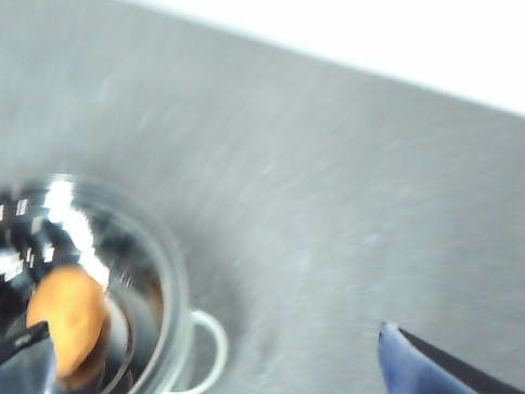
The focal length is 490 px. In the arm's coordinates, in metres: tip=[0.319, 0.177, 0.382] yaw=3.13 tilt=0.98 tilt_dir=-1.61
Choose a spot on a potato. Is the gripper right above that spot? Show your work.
Potato: at (66, 317)
Going straight down, the gripper lands: below the picture
Error right in the picture ≈ -0.110 m
Error up in the picture ≈ 0.121 m
Picture right, in the arm's axes = (cos(yaw), sin(yaw)) = (cos(3.13), sin(3.13)) = (-1.000, 0.012)
Picture up, in the arm's axes = (-sin(yaw), cos(yaw)) = (-0.012, -1.000)
Move = error right × picture right + error up × picture up = -0.110 × (-1.000, 0.012) + 0.121 × (-0.012, -1.000) = (0.109, -0.122) m
Goal = tip + move = (0.319, 0.177) + (0.109, -0.122) = (0.428, 0.055) m
Distance to move = √(0.109² + (-0.122)²) = 0.164 m
Lined up (within 0.02 m)? 0.164 ≥ 0.02, so no
